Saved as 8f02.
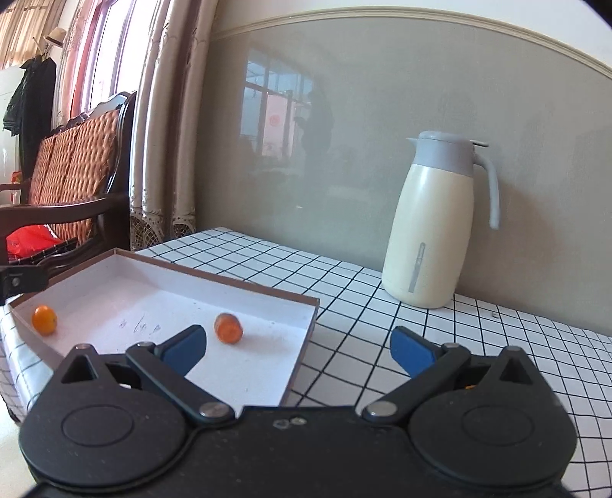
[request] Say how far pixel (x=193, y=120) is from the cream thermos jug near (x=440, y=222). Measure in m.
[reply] 0.615 meters
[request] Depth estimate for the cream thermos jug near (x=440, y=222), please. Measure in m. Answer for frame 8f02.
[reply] 0.378 meters
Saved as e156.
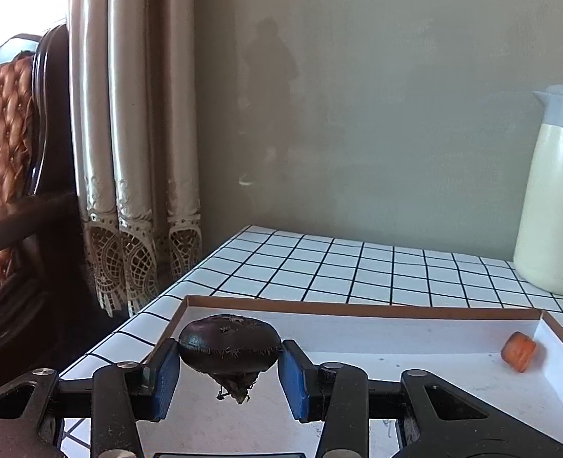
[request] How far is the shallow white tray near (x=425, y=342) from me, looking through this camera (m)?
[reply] 0.304 meters
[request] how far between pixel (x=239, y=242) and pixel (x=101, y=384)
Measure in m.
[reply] 0.490 meters
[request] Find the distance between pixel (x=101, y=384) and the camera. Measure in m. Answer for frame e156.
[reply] 0.082 meters
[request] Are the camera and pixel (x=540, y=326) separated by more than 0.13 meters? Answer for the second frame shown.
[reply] Yes
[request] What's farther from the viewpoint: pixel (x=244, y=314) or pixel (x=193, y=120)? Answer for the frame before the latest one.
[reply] Pixel (x=193, y=120)
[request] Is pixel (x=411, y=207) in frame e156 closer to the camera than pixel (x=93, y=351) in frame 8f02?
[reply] No
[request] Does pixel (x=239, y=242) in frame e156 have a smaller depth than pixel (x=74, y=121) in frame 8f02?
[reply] Yes
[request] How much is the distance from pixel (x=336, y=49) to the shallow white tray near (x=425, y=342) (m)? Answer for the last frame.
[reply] 0.454 meters
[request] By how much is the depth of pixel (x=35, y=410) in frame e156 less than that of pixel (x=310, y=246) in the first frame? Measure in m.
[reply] 0.574 meters
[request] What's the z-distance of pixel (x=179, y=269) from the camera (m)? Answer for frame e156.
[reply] 0.631 meters
